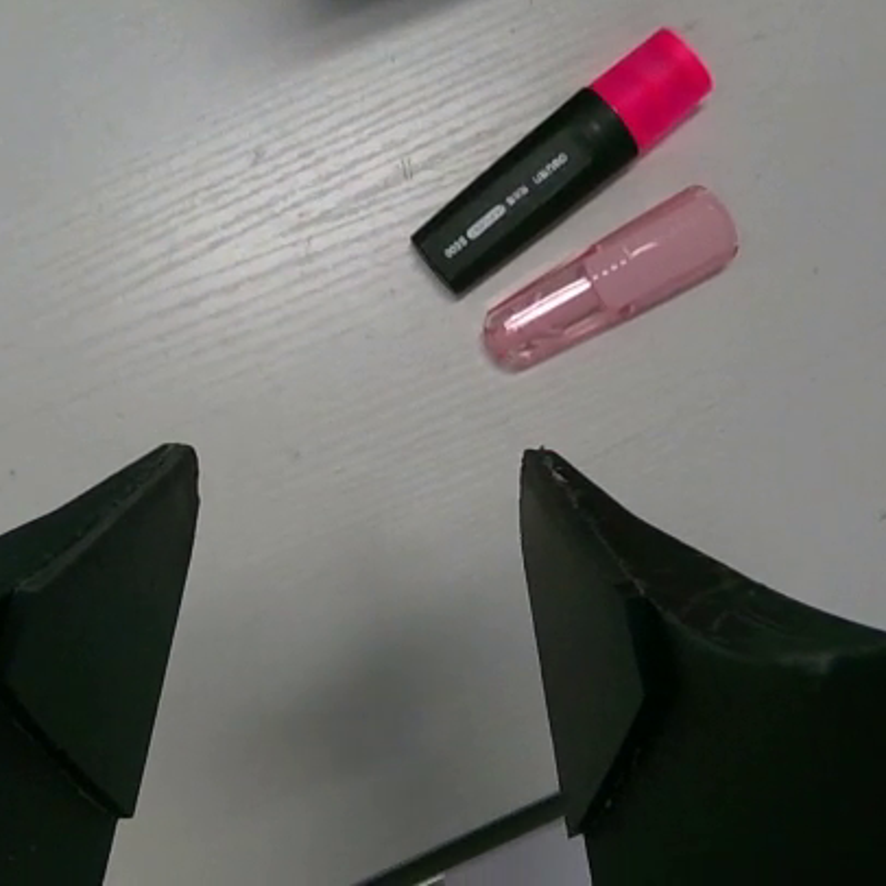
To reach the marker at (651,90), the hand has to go right.
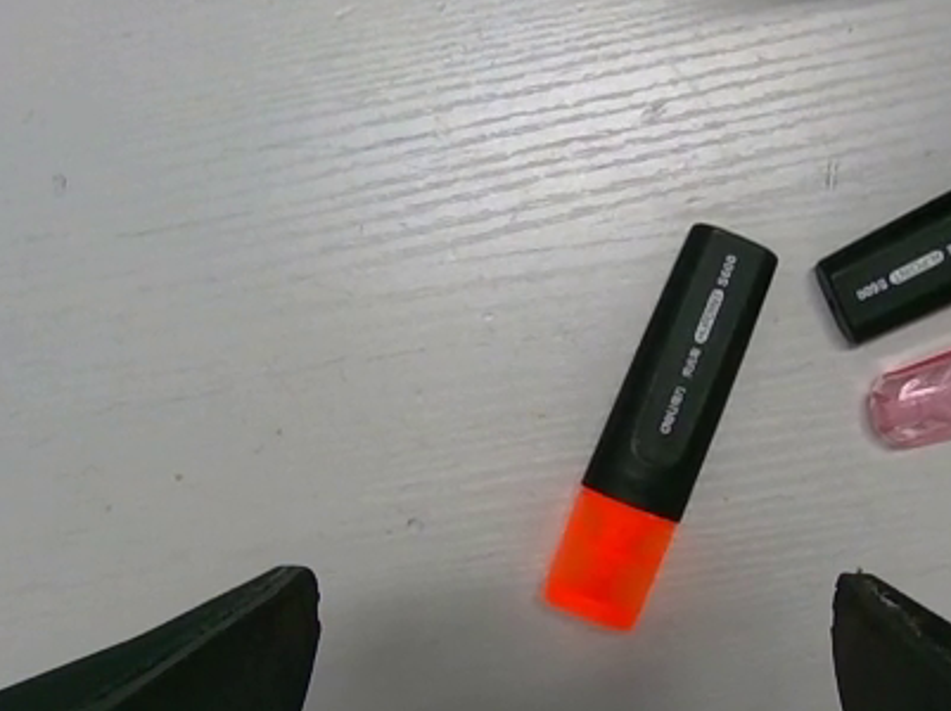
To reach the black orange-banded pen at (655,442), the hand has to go right.
